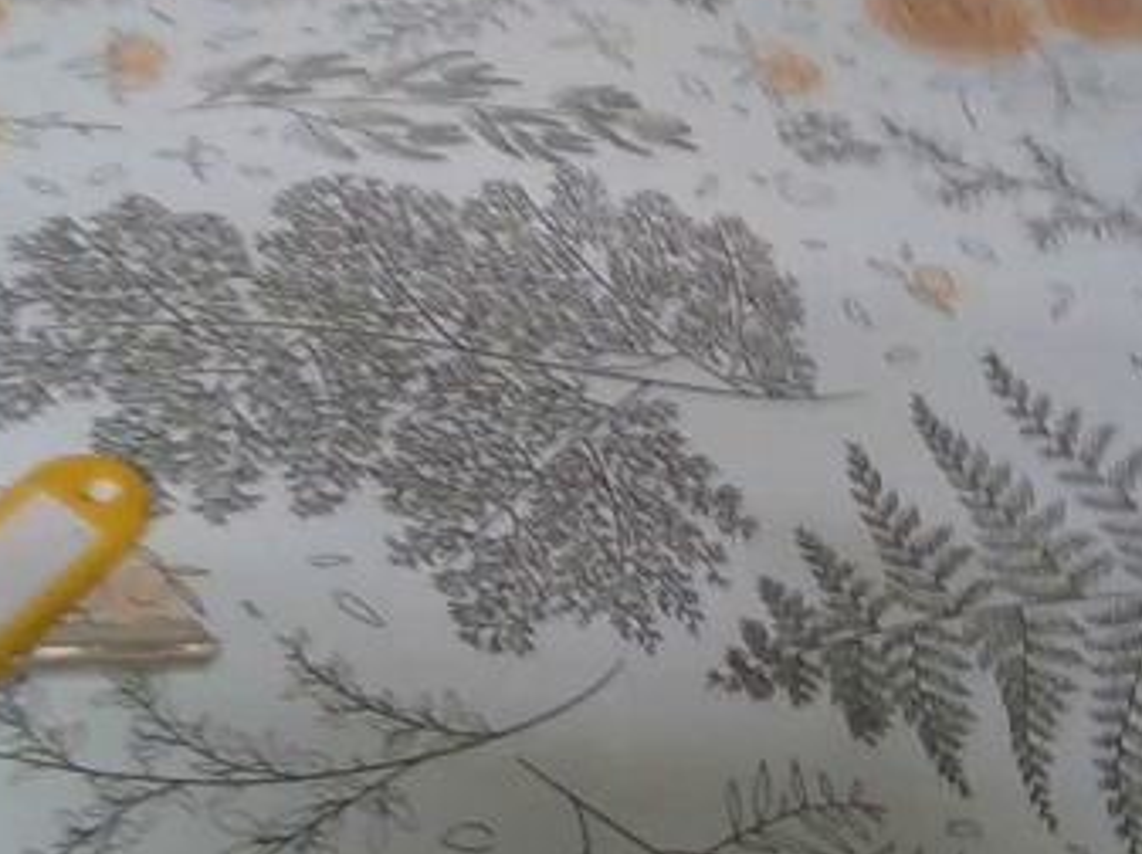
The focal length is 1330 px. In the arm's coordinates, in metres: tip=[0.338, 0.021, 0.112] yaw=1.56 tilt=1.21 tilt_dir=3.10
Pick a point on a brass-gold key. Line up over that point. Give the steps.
Brass-gold key: pixel (157, 648)
Where the gripper would land: below the image
Error right in the image: about -0.049 m
Error up in the image: about 0.059 m
Image right, in the arm's axes = (cos(yaw), sin(yaw)) = (cos(1.56), sin(1.56)) = (0.011, 1.000)
Image up, in the arm's axes = (-sin(yaw), cos(yaw)) = (-1.000, 0.011)
Move = error right * image right + error up * image up = -0.049 * (0.011, 1.000) + 0.059 * (-1.000, 0.011) = (-0.060, -0.048) m
New position = tip + move = (0.338, 0.021) + (-0.060, -0.048) = (0.278, -0.027) m
Distance to move = sqrt((-0.060)^2 + (-0.048)^2) = 0.077 m
Lined up before moving (within 0.02 m)? 0.077 >= 0.02, so no
